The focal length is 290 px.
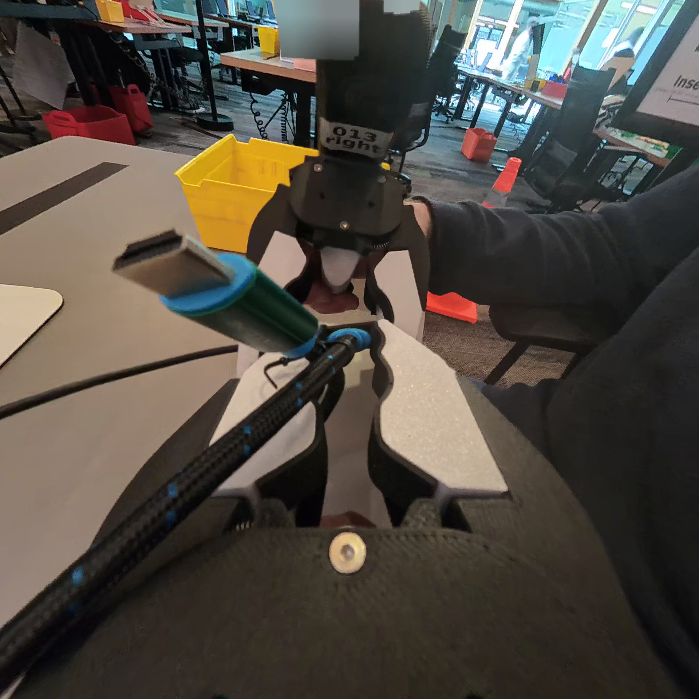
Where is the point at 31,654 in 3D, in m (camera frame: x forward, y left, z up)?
(0.040, 0.043, -0.042)

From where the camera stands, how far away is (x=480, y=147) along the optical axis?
3.794 m

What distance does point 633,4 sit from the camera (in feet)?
14.004

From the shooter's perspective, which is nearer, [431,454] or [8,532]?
[431,454]

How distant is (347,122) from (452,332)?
1.430 m

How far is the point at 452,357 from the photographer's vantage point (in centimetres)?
135.8

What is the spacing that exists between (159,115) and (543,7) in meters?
6.162

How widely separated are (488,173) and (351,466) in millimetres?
4393

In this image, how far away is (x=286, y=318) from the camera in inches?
2.50

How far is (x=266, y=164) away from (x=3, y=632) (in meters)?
0.618

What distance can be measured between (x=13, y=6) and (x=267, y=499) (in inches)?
109.05

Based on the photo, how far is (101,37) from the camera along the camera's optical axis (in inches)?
88.14

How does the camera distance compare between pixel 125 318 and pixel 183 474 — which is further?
pixel 125 318

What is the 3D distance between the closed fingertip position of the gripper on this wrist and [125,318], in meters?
0.319

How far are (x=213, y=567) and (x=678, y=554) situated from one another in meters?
0.276

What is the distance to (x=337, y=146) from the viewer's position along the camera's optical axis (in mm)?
176

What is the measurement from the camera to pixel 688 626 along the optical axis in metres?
0.172

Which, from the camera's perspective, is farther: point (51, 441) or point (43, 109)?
point (43, 109)

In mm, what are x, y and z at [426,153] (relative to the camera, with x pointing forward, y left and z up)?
(3817, -1007, 2551)

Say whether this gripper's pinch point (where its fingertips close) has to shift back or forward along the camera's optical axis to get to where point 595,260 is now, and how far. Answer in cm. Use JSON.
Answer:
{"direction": "forward", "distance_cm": 17.5}

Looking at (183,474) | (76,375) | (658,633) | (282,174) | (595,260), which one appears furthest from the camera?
(282,174)

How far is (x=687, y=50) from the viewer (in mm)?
400

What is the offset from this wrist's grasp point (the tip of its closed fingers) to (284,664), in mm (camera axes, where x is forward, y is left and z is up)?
(-104, 9, -52)

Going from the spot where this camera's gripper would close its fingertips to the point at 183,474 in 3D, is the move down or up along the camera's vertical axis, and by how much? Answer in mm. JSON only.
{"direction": "down", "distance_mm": 36}

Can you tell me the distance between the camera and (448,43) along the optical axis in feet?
5.799

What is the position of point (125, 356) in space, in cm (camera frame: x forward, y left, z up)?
(30.0, 23.0, -0.8)

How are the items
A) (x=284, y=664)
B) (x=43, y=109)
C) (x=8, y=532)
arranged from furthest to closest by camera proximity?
1. (x=43, y=109)
2. (x=8, y=532)
3. (x=284, y=664)
